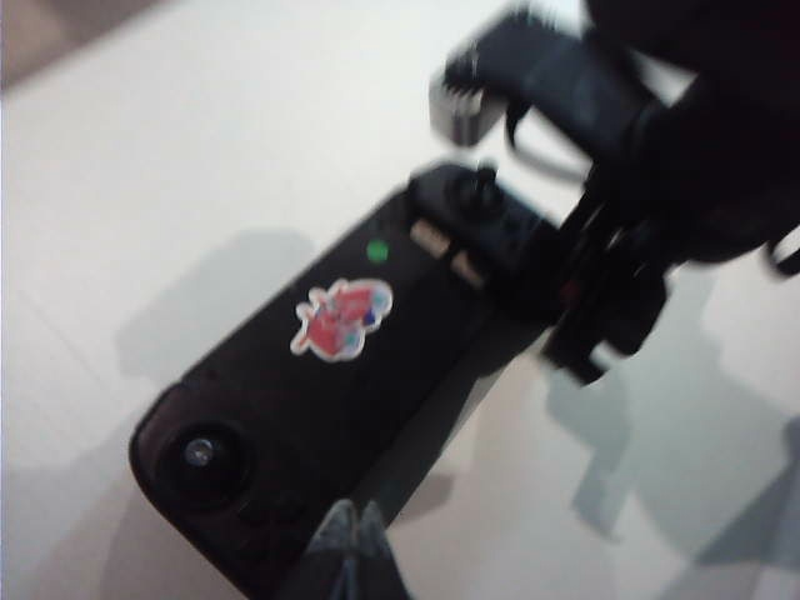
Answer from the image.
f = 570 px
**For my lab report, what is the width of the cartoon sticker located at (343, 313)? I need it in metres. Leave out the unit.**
0.036

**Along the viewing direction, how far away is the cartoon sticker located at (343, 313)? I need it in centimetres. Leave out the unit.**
24.7

